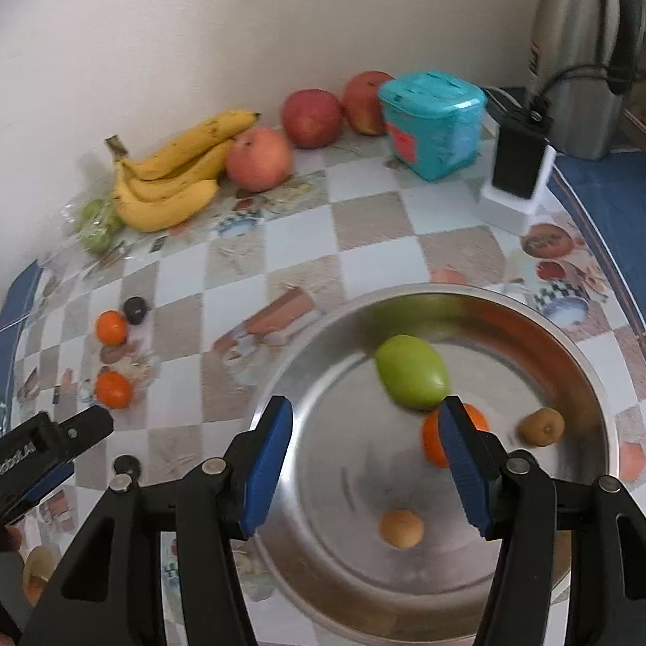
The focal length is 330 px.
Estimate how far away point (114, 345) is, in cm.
27.1
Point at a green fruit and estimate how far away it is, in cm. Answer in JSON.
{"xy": [412, 372], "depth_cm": 18.9}
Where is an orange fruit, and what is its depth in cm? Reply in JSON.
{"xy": [110, 327], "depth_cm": 26.0}
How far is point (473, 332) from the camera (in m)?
0.21
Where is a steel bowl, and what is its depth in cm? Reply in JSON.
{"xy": [356, 464], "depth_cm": 20.1}
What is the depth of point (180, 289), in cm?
29.1
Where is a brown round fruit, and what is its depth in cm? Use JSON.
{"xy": [543, 428], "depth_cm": 17.0}
